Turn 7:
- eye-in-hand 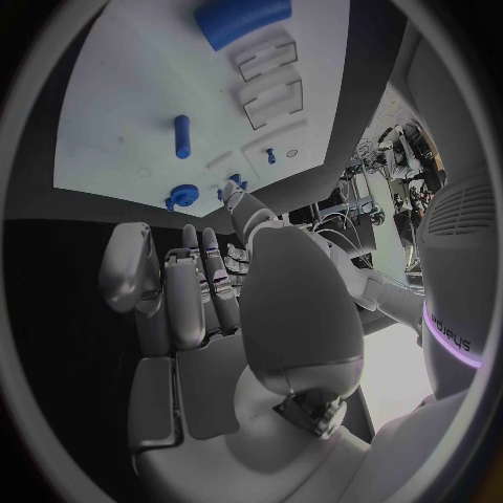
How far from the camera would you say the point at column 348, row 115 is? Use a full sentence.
The point at column 348, row 115 lies at roughly 16.1 cm from the camera.

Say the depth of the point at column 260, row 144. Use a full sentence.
Measured from the camera, the point at column 260, row 144 is 19.8 cm away.

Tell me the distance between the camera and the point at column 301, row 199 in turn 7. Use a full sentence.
The image puts the point at column 301, row 199 in turn 7 at a depth of 55.7 cm.

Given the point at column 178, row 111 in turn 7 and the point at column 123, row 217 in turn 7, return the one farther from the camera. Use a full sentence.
Of the point at column 178, row 111 in turn 7 and the point at column 123, row 217 in turn 7, the one sitting further away is the point at column 123, row 217 in turn 7.

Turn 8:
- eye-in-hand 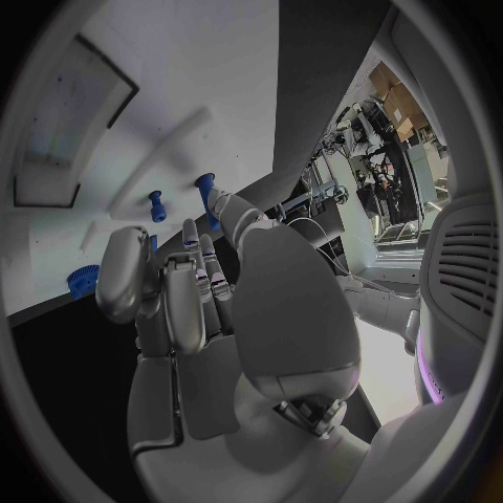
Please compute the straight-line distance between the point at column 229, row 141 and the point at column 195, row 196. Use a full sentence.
The straight-line distance between the point at column 229, row 141 and the point at column 195, row 196 is 7.3 cm.

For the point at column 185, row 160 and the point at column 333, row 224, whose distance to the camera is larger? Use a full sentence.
Of the point at column 185, row 160 and the point at column 333, row 224, the camera is farther from the point at column 333, row 224.

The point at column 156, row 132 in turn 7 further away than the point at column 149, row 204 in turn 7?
no

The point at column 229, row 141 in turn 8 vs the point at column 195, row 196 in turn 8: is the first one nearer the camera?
yes

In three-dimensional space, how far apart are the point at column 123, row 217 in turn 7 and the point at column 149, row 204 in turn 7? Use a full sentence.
As the crow flies, the point at column 123, row 217 in turn 7 to the point at column 149, row 204 in turn 7 is 8.7 cm.

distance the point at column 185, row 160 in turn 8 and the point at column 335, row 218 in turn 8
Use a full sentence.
The real-world distance between the point at column 185, row 160 in turn 8 and the point at column 335, row 218 in turn 8 is approximately 161.2 cm.

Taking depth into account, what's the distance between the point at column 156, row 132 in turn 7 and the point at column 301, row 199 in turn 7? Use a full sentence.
The vector from the point at column 156, row 132 in turn 7 to the point at column 301, row 199 in turn 7 has a length of 55.2 cm.

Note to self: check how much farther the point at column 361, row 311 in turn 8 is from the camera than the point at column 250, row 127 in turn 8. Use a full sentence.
The depth gap between the point at column 250, row 127 in turn 8 and the farther point at column 361, row 311 in turn 8 is 22.9 cm.

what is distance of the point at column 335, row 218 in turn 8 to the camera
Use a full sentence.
The distance from the camera to the point at column 335, row 218 in turn 8 is 133.8 cm.

